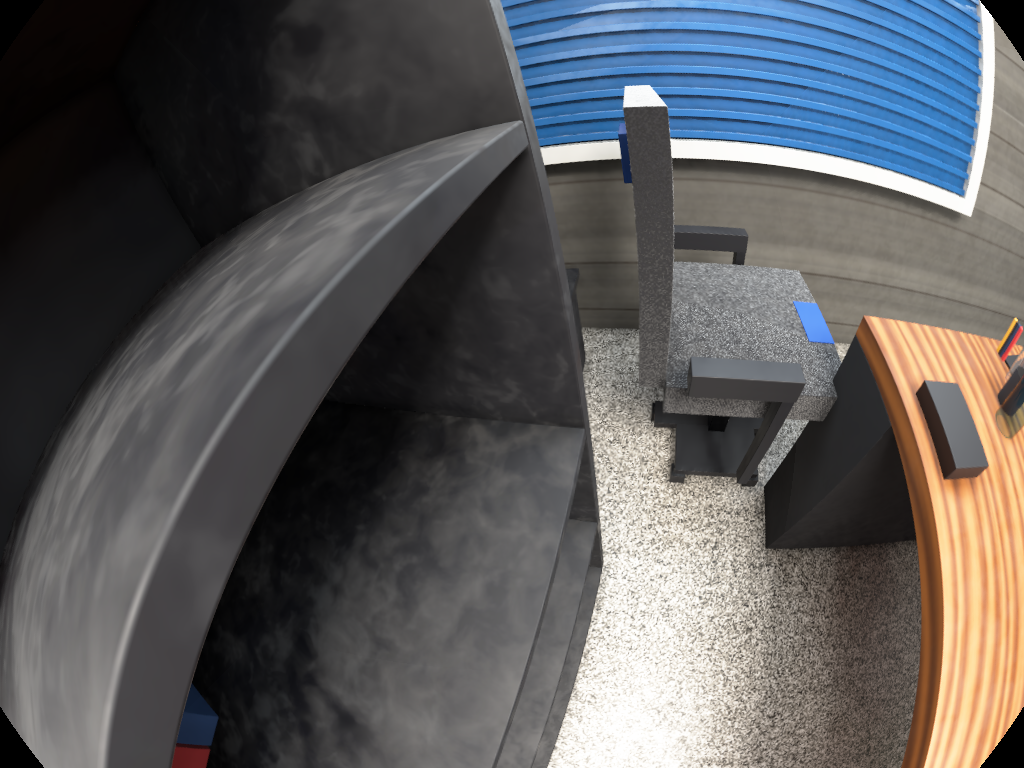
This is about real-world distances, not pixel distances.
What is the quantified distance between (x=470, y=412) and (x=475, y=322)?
15.7 centimetres

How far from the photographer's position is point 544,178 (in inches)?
8.63

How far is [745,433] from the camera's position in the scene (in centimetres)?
106.3

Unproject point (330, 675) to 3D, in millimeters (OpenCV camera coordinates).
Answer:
(-194, 312, 267)

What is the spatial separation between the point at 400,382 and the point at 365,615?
0.281 m

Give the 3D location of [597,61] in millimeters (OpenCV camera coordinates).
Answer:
(252, -952, 758)

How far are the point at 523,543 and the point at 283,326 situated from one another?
0.325 metres

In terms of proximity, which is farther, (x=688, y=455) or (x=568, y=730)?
(x=688, y=455)

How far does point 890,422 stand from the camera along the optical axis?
1.202 ft

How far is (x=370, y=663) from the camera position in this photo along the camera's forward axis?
0.902ft

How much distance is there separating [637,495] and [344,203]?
3.888 feet

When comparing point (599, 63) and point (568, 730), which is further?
point (599, 63)

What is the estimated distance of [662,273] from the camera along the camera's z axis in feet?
1.803

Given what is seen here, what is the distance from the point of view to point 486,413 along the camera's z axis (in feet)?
1.452

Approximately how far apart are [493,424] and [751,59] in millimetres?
1221

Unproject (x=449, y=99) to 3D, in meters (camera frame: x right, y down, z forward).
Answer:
(-0.038, -0.174, 0.174)

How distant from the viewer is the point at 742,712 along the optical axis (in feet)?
1.849

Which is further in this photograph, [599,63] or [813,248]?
[813,248]

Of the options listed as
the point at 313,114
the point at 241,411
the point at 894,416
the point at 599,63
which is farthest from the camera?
the point at 599,63

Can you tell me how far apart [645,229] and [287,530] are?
2.225 feet

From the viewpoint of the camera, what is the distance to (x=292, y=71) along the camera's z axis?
0.161 m

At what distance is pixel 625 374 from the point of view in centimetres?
146.1

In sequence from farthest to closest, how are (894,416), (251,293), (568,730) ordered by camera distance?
(568,730)
(894,416)
(251,293)
